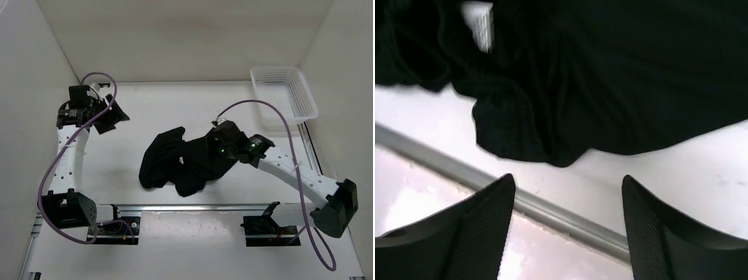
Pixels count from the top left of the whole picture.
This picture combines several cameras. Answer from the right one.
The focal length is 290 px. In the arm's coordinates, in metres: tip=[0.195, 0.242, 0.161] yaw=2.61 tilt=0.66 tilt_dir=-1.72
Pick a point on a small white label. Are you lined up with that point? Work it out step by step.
Small white label: at (477, 25)
Going straight down, the gripper lands at: (615, 126)
Error right in the image ≈ -0.130 m
Error up in the image ≈ 0.093 m
Image right, in the arm's axes = (cos(yaw), sin(yaw)) = (cos(2.61), sin(2.61)) = (-0.862, 0.507)
Image up, in the arm's axes = (-sin(yaw), cos(yaw)) = (-0.507, -0.862)
Move = error right × image right + error up × image up = -0.130 × (-0.862, 0.507) + 0.093 × (-0.507, -0.862) = (0.065, -0.146) m
Goal = tip + move = (0.195, 0.242) + (0.065, -0.146) = (0.260, 0.096) m
Distance to move = √(0.065² + (-0.146)²) = 0.160 m
Lined up (within 0.02 m)? 0.160 ≥ 0.02, so no
